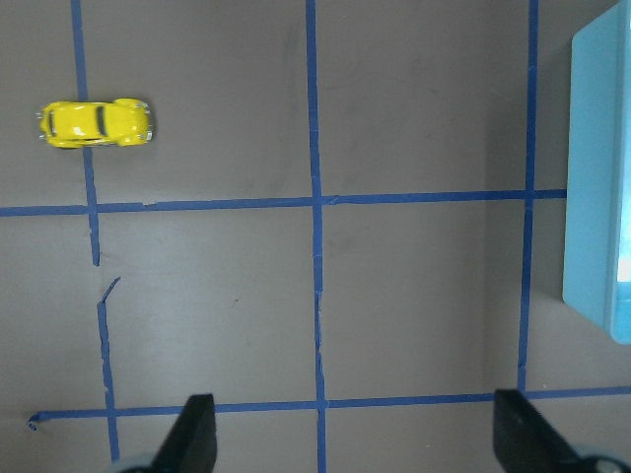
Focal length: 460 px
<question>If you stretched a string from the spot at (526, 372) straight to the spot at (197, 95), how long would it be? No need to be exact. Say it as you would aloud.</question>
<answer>Four hundred ninety-five millimetres.</answer>
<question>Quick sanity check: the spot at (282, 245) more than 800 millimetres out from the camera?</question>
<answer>No.</answer>
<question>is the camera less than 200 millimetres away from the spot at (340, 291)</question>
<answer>No.</answer>
